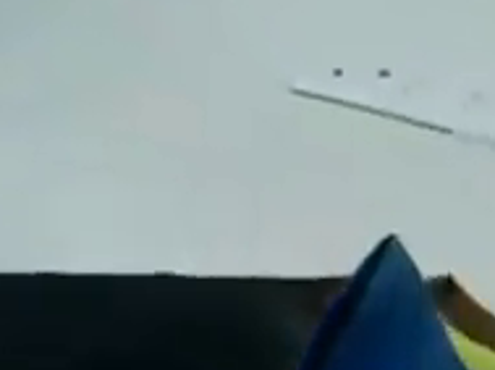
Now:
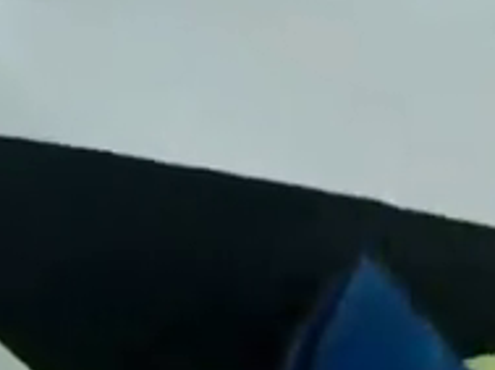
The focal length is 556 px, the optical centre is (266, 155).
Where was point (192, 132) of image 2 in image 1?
[32, 243]
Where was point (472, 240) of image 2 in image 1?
[253, 293]
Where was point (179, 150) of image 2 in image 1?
[23, 261]
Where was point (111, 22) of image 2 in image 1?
out of view
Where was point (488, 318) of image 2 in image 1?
[266, 360]
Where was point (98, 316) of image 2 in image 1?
out of view
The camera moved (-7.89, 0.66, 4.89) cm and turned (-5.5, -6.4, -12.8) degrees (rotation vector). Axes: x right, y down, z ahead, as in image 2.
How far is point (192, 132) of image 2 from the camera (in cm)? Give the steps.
Match in image 1: (32, 243)
Lens distortion: too large to triangulate
Depth ~ 30.7 cm
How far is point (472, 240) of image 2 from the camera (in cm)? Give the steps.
Match in image 1: (253, 293)
Lens distortion: too large to triangulate
Depth ~ 23.2 cm
